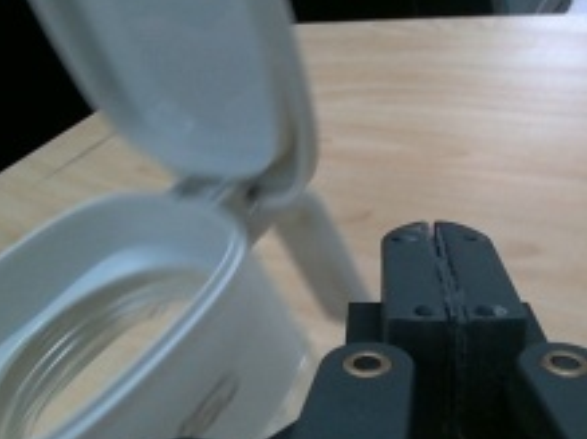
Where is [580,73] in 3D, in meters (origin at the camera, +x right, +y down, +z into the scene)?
(0.174, -0.090, 0.335)

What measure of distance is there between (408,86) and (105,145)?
258 millimetres

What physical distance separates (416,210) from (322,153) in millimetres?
99

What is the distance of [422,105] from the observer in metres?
0.370

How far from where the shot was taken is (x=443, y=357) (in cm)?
7.7

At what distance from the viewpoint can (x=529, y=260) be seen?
0.753ft

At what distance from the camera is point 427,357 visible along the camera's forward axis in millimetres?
77

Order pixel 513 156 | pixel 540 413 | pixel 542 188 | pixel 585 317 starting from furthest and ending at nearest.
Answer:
pixel 513 156 > pixel 542 188 > pixel 585 317 > pixel 540 413

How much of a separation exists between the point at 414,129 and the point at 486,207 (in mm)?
98

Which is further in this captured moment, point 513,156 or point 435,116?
point 435,116

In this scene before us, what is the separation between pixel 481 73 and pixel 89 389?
29.5 centimetres

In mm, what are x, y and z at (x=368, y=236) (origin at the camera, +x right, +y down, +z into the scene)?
(37, 9, 283)

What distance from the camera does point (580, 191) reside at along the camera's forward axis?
252 mm

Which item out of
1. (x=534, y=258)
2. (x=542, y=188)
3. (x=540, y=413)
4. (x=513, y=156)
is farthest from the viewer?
(x=513, y=156)

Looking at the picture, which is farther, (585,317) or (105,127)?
(105,127)

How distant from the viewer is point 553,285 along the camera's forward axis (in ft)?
0.704

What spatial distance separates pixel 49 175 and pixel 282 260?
28.7 centimetres

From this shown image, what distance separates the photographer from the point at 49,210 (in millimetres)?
445

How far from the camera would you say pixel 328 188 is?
33.3cm

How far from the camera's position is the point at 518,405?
6.8cm

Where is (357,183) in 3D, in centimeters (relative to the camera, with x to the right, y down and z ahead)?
(3.7, -2.0, 32.5)

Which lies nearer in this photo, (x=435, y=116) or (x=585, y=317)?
(x=585, y=317)

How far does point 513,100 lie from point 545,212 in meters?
0.113
